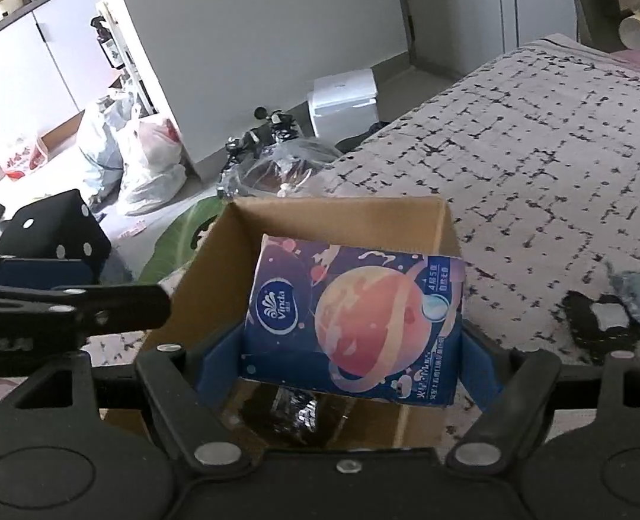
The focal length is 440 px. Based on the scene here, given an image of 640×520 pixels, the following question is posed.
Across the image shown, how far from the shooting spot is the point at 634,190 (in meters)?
0.318

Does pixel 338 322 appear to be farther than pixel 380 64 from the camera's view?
No

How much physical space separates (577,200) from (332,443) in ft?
0.919

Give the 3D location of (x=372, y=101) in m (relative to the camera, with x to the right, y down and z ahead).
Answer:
(0.149, -0.455, 1.215)

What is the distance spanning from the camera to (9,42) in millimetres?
1630

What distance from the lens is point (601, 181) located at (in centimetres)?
33.8

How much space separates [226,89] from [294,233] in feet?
3.650

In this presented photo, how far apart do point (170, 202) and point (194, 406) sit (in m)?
1.362

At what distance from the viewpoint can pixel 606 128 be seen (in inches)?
14.77

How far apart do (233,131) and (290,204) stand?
1.157 metres

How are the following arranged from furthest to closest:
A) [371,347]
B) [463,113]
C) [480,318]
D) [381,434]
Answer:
1. [463,113]
2. [480,318]
3. [381,434]
4. [371,347]

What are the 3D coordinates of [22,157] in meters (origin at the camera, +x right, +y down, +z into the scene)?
(-1.524, -0.476, 1.833)

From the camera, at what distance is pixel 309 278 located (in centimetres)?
13.6

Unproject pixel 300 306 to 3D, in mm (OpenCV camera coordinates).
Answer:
(-6, 14, 133)

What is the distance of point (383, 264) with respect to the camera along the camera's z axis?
0.134 meters

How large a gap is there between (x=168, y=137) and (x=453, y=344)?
4.294ft

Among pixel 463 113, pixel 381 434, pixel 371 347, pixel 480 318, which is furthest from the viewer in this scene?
pixel 463 113

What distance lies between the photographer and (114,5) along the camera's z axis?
104.6cm

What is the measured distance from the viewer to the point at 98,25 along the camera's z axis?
1211mm

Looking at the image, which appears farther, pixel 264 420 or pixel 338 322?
pixel 264 420

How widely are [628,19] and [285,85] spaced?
106.5 centimetres

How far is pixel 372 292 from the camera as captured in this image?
13.1 centimetres

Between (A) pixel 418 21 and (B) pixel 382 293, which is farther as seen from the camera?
(A) pixel 418 21
